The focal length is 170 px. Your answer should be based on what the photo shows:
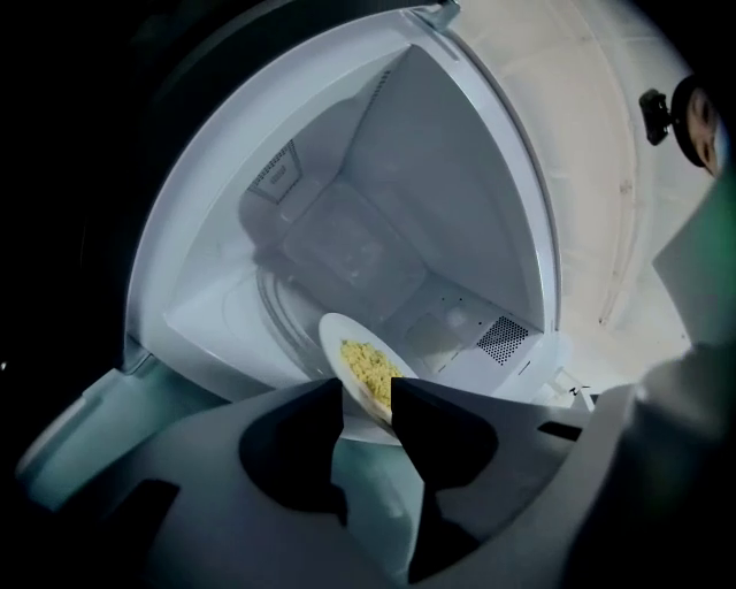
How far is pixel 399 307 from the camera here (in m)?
0.398

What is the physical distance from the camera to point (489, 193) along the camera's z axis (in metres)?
0.096

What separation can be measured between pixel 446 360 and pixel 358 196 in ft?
1.035

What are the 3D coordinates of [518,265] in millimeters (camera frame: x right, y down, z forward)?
(137, -26, 127)

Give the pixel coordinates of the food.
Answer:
[368, 369]

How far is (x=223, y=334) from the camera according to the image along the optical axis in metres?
0.084

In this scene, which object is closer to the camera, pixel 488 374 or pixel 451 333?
pixel 488 374

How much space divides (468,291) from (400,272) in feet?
0.484

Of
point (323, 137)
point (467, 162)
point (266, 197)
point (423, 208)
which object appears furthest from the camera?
point (423, 208)

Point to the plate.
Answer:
(335,335)

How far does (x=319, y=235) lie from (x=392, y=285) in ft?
0.617

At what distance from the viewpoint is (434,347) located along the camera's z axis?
10.45 inches

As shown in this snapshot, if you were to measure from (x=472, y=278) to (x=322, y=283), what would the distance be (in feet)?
0.882

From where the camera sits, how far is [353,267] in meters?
0.349

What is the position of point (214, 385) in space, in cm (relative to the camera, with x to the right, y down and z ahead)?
(-8.6, 5.2, 7.2)

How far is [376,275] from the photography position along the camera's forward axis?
36.6 centimetres

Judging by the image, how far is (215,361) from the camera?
73mm

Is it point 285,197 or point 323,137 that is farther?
point 285,197

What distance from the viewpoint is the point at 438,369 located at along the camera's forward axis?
236mm
